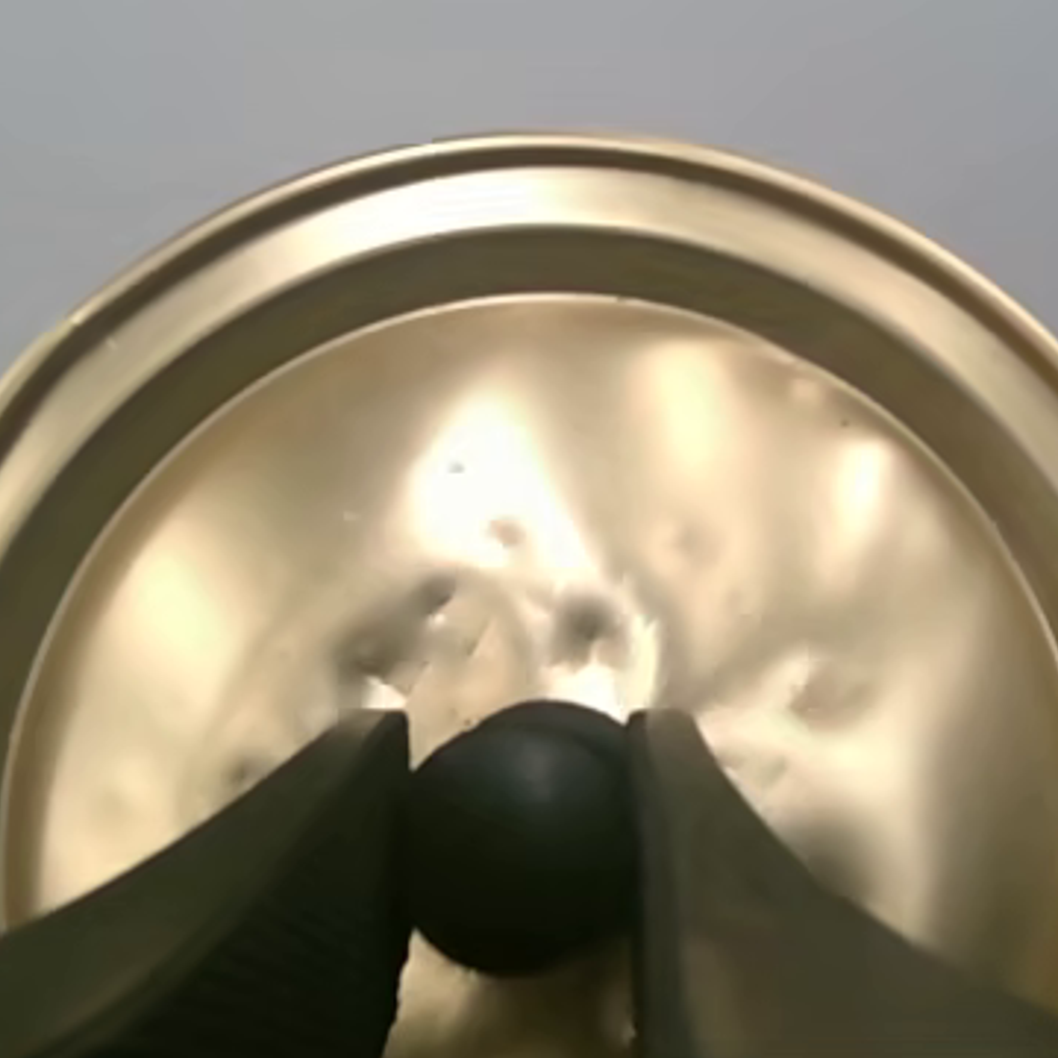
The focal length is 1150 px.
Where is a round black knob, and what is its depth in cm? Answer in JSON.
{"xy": [518, 809], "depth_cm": 11.5}
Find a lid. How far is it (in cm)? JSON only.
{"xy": [474, 427], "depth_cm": 14.5}
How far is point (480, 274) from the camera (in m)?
0.147
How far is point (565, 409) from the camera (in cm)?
14.6
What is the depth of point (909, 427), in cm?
14.5
